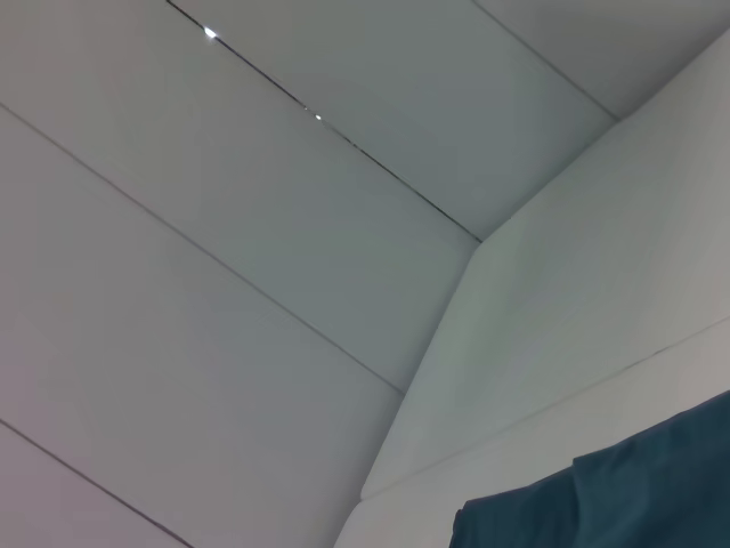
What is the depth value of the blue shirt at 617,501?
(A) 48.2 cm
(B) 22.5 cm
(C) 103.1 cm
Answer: A
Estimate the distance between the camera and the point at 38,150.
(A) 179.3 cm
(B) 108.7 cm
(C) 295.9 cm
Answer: B
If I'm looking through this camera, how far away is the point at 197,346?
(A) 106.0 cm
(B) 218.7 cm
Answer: A
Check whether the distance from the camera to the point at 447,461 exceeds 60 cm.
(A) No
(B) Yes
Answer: B
